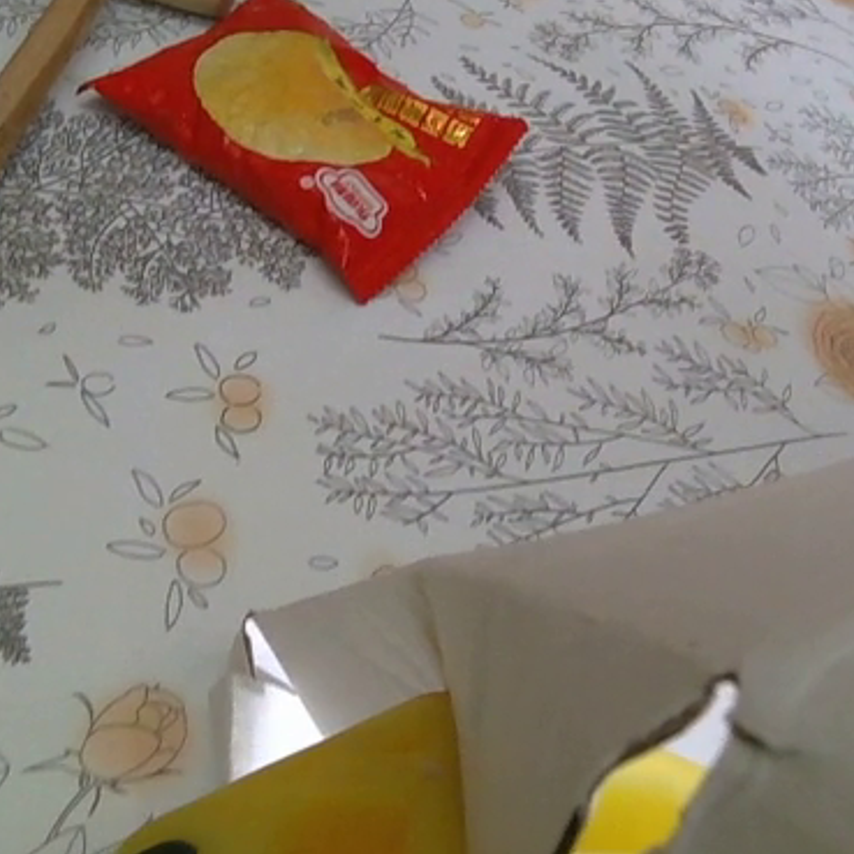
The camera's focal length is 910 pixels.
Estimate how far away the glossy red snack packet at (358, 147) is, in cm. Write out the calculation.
True size ≈ 9.3 cm
Edges: (209, 31), (454, 222)
Apparent size = √((454 - 209)² + (222 - 31)²) = 311 px
Depth = focal length × true size / apparent size = 910 × 9.3 / 311 = 27.2 cm
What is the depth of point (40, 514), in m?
0.183
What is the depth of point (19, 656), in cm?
16.7
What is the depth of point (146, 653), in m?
0.174
